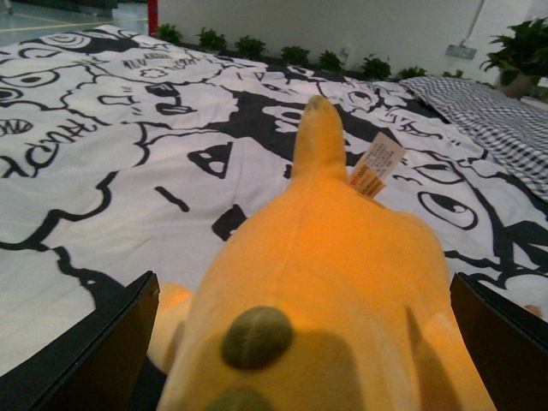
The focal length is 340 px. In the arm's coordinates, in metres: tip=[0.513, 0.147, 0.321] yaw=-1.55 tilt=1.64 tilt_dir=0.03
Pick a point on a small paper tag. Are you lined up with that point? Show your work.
Small paper tag: pixel (376, 168)
Going straight down, the gripper lands at: (297, 303)
Offset right in the picture ≈ 0.055 m
Offset up in the picture ≈ 0.120 m
Picture right, in the arm's axes = (cos(yaw), sin(yaw)) = (cos(-1.55), sin(-1.55)) = (0.021, -1.000)
Picture up, in the arm's axes = (-sin(yaw), cos(yaw)) = (1.000, 0.021)
Move = offset right · picture right + offset up · picture up = 0.055 · (0.021, -1.000) + 0.120 · (1.000, 0.021) = (0.121, -0.052) m
Goal = tip + move = (0.513, 0.147) + (0.121, -0.052) = (0.634, 0.095) m
Length of the move = √(0.121² + (-0.052)²) = 0.132 m
Lined up (within 0.02 m)? 0.132 ≥ 0.02, so no
